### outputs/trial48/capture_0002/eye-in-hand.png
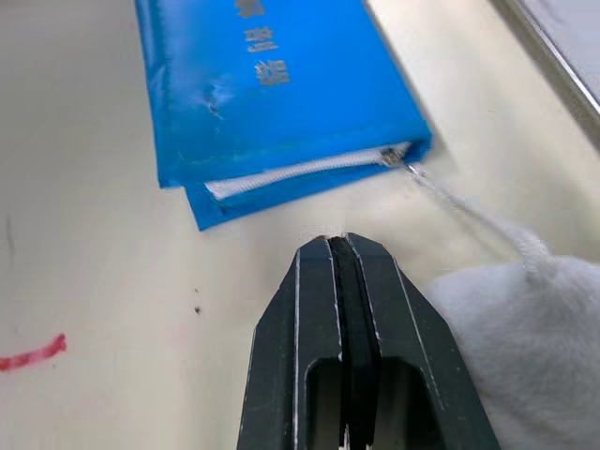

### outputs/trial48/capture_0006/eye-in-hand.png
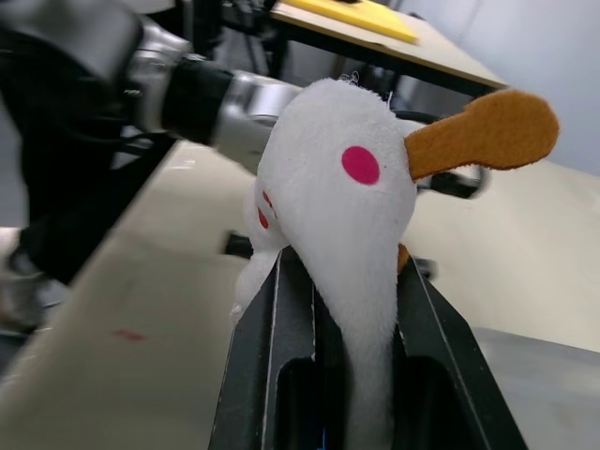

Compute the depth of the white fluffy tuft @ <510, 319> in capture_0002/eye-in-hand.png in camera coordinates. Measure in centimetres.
7.9
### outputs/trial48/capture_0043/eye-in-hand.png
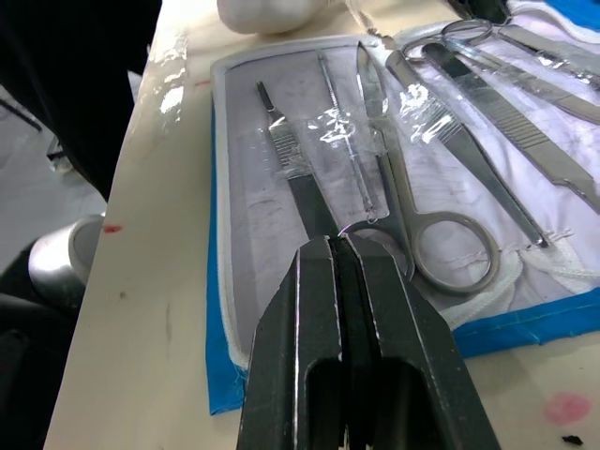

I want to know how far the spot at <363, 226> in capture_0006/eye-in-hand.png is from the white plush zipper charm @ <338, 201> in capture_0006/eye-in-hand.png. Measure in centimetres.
0.7
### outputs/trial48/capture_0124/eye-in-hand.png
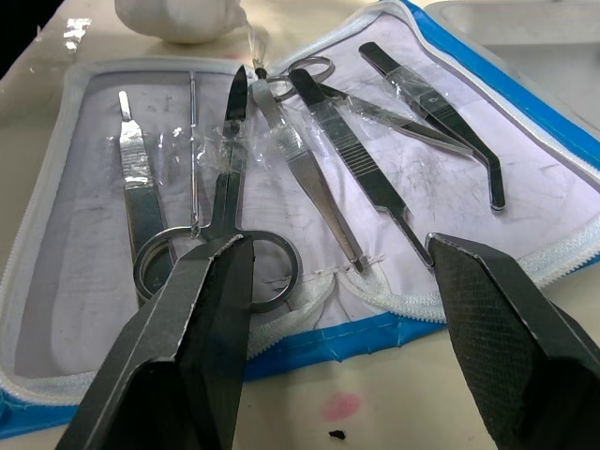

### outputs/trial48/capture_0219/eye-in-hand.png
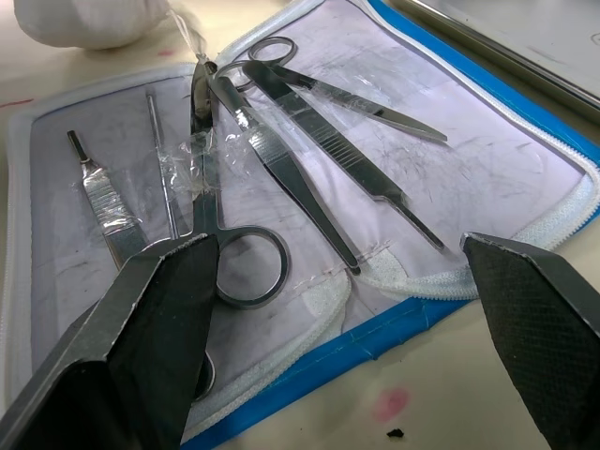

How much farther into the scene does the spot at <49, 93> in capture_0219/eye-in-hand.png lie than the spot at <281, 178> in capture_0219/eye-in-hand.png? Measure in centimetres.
5.1
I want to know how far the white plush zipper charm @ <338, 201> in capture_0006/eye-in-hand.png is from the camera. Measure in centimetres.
7.1
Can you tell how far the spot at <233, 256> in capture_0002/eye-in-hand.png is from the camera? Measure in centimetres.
11.9
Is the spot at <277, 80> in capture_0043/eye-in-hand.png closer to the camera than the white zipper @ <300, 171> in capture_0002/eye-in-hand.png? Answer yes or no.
No
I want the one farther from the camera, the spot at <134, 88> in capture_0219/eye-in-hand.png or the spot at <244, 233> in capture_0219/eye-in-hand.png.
spot at <134, 88> in capture_0219/eye-in-hand.png
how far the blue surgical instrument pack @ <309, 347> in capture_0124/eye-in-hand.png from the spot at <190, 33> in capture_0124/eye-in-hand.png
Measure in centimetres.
20.0
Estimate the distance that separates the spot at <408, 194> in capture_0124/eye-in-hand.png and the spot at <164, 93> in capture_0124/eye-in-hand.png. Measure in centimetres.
11.6
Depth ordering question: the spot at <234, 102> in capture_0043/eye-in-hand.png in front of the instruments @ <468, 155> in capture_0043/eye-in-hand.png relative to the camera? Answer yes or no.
No
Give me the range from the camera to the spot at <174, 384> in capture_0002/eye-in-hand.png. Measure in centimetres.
10.7
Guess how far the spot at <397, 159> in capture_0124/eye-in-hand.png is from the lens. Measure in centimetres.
13.2
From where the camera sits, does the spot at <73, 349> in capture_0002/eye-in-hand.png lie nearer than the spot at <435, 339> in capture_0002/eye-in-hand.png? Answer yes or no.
No
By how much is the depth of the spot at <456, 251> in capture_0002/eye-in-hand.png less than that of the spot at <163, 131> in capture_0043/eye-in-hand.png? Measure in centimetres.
5.7
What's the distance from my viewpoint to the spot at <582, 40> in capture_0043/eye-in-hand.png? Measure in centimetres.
14.2
